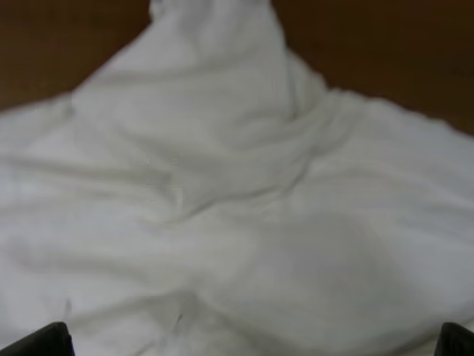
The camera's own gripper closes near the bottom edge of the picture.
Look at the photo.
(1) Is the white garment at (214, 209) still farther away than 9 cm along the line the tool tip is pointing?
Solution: Yes.
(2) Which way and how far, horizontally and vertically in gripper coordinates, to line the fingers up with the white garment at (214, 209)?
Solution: Left by 2.9 cm; down by 4.0 cm.
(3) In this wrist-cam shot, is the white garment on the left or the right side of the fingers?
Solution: Left.
